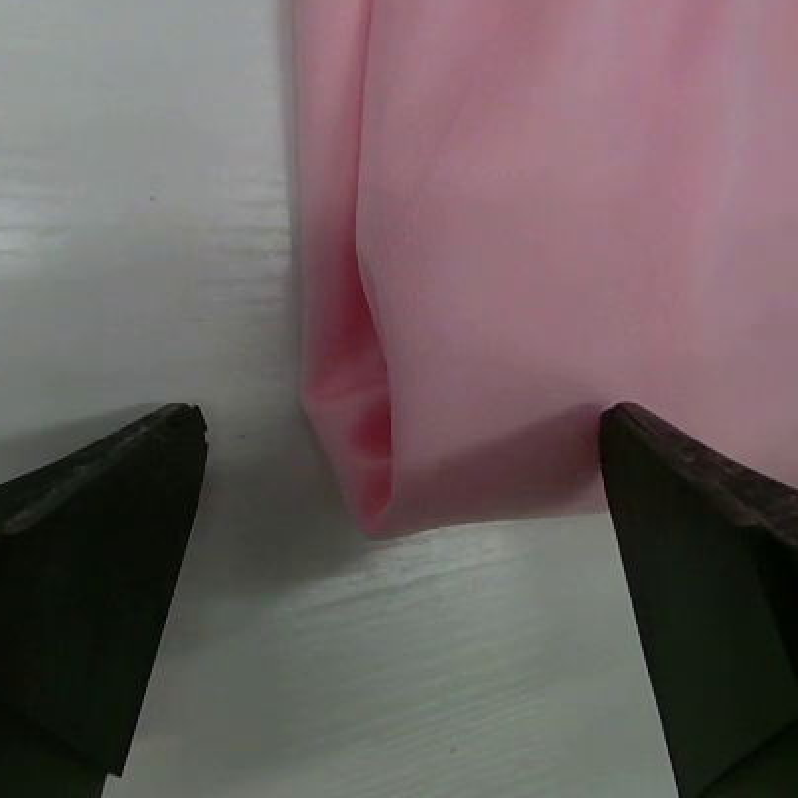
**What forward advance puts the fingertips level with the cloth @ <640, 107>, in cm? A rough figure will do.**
7cm

